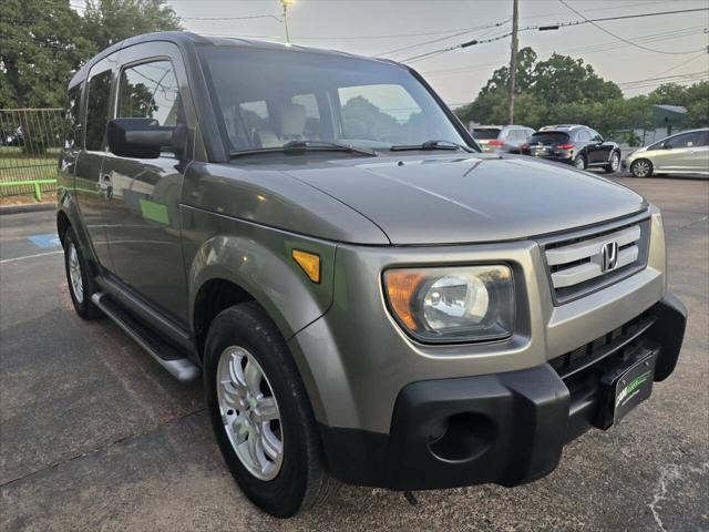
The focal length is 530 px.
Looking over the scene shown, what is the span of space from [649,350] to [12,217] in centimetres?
1200

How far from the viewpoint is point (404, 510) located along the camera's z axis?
6.91 ft

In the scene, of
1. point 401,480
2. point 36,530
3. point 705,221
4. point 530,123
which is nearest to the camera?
point 401,480

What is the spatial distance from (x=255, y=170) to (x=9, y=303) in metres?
4.06

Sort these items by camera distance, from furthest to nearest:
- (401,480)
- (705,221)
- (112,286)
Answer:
(705,221), (112,286), (401,480)

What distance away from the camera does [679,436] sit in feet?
8.57

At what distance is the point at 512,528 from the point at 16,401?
2732mm

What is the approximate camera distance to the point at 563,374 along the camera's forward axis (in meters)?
1.74

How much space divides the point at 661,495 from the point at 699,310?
9.31ft

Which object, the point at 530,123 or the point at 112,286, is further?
the point at 530,123

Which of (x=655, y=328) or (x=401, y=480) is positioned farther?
(x=655, y=328)

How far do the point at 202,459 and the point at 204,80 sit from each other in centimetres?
172

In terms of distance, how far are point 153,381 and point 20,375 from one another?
35.7 inches

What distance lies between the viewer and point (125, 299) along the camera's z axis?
3234 millimetres

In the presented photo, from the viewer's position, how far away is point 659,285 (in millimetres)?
2186

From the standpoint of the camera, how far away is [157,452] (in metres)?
2.51

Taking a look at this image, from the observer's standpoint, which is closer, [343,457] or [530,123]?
[343,457]

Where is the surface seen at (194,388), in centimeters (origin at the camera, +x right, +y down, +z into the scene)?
(-95, 73, 314)

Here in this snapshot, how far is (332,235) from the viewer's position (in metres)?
1.57

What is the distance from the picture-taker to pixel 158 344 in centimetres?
288

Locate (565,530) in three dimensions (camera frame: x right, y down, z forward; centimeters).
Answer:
(80, 100, 200)

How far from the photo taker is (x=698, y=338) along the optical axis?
385 cm

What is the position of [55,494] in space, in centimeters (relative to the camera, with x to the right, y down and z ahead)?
(-125, 96, 221)
